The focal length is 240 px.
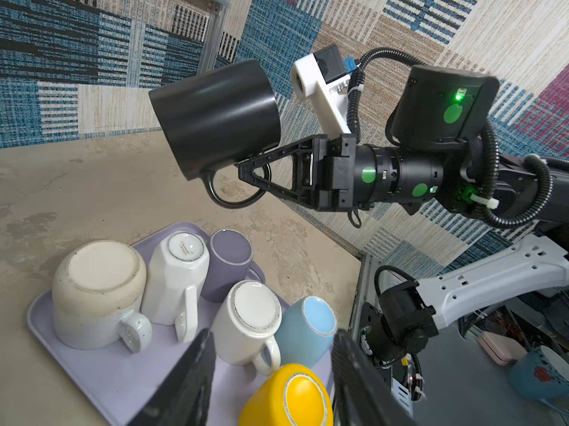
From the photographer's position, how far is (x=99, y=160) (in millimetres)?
506

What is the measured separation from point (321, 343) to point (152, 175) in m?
0.492

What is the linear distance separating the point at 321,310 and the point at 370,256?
45.6cm

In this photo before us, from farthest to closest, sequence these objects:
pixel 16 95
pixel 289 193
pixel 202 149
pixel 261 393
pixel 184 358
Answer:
pixel 16 95 > pixel 261 393 > pixel 289 193 > pixel 202 149 > pixel 184 358

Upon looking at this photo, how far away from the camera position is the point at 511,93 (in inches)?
20.13

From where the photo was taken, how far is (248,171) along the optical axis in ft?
0.779

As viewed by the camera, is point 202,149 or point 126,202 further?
point 126,202

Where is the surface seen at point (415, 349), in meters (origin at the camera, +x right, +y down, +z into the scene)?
(0.211, 0.206, 0.402)

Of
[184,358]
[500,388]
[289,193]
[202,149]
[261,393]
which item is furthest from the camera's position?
[500,388]

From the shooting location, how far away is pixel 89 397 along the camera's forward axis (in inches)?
9.76

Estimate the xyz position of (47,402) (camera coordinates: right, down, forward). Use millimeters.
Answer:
(-240, 180, 238)

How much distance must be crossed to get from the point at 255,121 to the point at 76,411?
328 mm

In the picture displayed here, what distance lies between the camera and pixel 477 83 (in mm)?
198

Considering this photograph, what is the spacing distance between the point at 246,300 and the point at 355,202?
19.5 cm

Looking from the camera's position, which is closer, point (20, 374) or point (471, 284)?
point (20, 374)

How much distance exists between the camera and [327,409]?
0.870 ft

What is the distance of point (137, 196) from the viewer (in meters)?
0.486

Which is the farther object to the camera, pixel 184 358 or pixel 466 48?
pixel 466 48

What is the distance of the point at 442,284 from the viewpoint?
1.317ft

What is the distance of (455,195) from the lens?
24.8cm

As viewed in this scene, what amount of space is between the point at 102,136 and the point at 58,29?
233 mm

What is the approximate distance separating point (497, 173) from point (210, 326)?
0.399 m

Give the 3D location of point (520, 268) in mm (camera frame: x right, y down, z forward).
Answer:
(343, 75, 364)
